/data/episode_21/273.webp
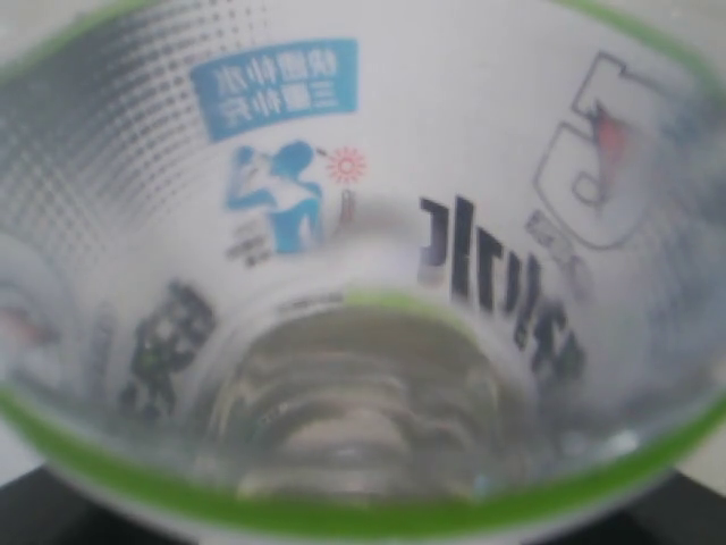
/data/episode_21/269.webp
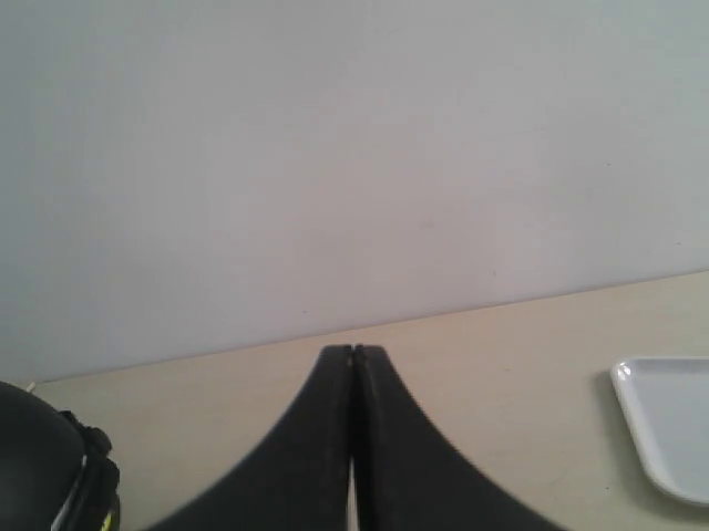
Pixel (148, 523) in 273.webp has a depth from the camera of 2.9 in.
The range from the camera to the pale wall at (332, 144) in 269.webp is 23.5 in.
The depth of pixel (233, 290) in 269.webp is 26.1 in.
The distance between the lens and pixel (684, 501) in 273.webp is 2.7 in.
